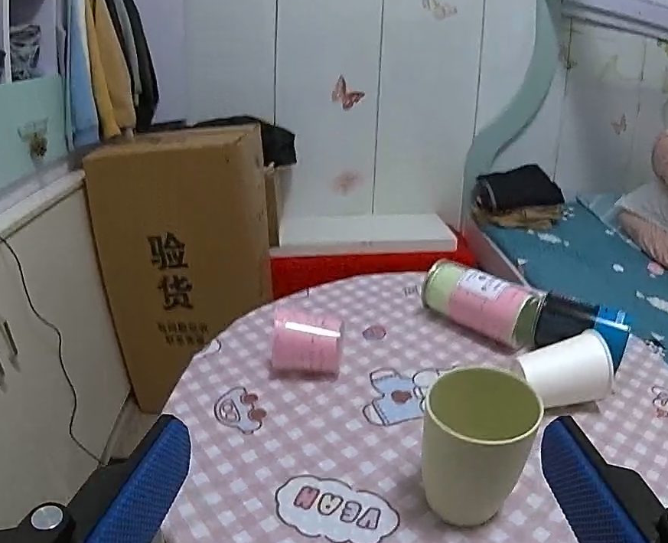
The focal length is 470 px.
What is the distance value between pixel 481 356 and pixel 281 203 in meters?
1.449

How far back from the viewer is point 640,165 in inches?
72.43

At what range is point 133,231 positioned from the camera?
1.155m

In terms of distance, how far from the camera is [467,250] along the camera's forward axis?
5.605 feet

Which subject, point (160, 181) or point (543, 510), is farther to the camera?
point (160, 181)

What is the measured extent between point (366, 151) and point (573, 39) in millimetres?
1016

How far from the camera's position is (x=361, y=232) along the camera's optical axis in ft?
5.660

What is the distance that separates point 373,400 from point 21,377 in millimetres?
788

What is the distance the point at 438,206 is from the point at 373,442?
5.383ft

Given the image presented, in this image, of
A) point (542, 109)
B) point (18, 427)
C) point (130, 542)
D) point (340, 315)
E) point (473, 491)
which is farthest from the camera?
point (542, 109)

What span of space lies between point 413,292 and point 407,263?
0.975 meters

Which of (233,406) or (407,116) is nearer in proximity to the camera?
(233,406)

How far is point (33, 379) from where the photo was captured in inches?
33.55

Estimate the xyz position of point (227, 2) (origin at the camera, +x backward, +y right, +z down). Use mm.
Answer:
(-1530, -412, -1006)

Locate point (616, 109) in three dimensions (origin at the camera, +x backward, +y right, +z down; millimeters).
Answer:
(-1729, 1237, -735)

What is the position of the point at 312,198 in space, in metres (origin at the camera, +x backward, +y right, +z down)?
(-1.883, -0.087, -0.293)

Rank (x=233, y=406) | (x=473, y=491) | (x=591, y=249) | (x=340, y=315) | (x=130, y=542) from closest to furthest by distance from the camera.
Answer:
(x=130, y=542), (x=473, y=491), (x=233, y=406), (x=340, y=315), (x=591, y=249)

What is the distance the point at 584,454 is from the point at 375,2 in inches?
71.40

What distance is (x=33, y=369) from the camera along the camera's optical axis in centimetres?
85.8

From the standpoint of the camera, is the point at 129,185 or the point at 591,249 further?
the point at 591,249

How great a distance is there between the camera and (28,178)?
1.003 m

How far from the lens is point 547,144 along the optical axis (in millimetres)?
1803

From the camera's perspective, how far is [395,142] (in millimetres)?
1805
